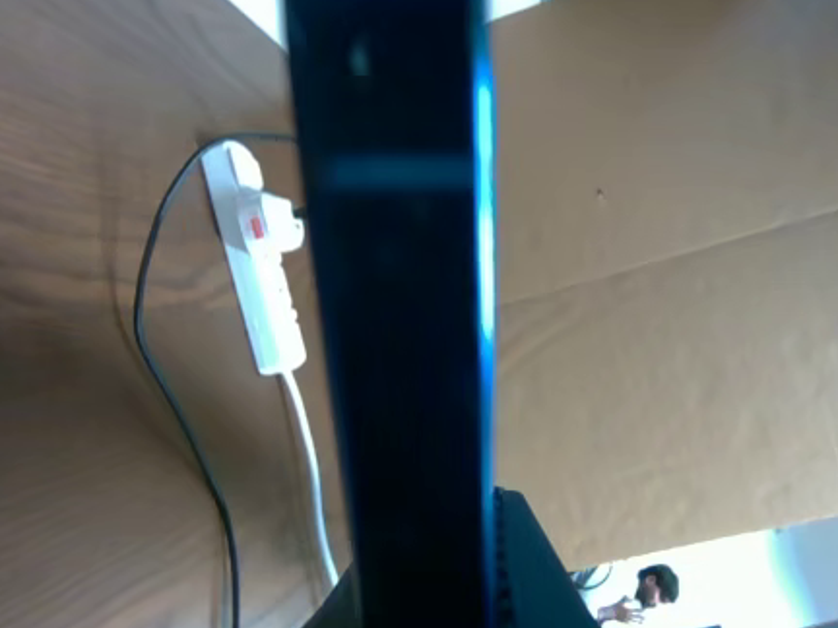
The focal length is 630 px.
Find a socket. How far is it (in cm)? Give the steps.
Position in the image: (262, 262)
Endpoints: (237, 143), (299, 367)
Apparent size = √((299 - 237)² + (367 - 143)²) = 232 px
Actual size ≈ 20.3 cm
Depth = focal length · actual size / apparent size = 630 · 20.3 / 232 = 55.1 cm
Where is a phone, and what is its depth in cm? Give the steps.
Position in the image: (394, 283)
Endpoints: (318, 303), (481, 295)
Apparent size = √((481 - 318)² + (303 - 295)²) = 163 px
Actual size ≈ 1.3 cm
Depth = focal length · actual size / apparent size = 630 · 1.3 / 163 = 5.0 cm
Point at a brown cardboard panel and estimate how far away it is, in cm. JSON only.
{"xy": [712, 283], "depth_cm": 87.6}
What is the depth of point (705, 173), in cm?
87.4
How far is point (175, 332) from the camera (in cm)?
43.8
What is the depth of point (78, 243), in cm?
36.7
